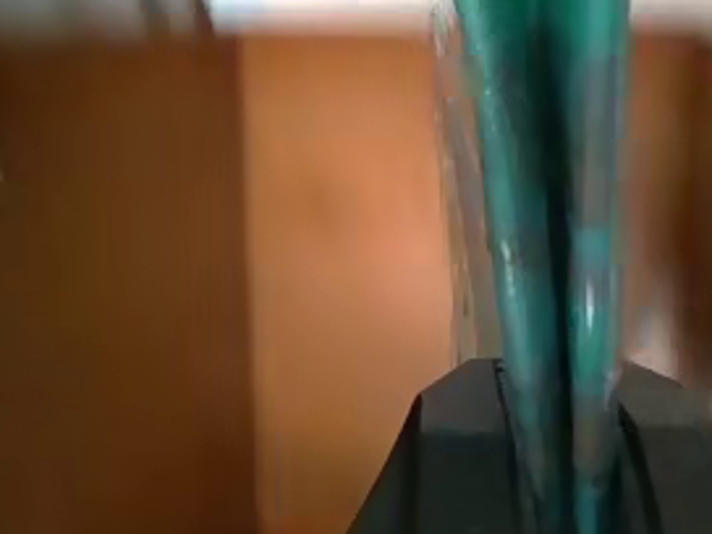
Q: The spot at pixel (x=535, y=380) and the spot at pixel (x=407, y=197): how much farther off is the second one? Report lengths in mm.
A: approx. 204 mm
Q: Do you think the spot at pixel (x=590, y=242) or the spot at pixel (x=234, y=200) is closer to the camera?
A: the spot at pixel (x=590, y=242)
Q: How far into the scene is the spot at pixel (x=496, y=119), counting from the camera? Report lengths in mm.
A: approx. 71 mm
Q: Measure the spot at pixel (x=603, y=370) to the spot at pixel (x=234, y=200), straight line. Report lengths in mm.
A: approx. 216 mm
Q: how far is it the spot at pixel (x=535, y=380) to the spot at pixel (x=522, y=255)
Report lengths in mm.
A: approx. 10 mm
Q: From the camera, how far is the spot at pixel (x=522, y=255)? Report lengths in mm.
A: approx. 74 mm
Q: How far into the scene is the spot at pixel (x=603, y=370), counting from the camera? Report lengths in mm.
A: approx. 76 mm
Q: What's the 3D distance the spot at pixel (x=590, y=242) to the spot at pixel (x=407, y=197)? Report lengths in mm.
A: approx. 208 mm
